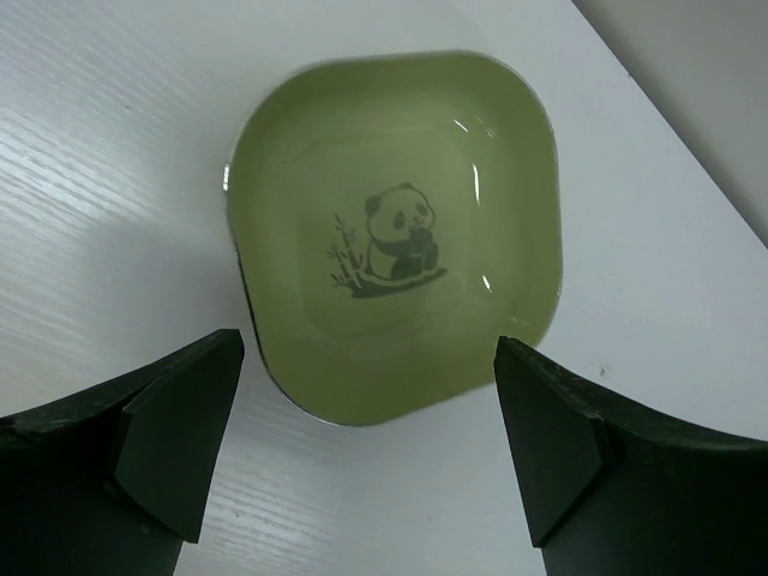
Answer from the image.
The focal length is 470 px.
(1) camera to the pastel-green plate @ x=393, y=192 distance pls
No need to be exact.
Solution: Close to 21 centimetres.
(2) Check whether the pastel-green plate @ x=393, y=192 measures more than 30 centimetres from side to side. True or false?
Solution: false
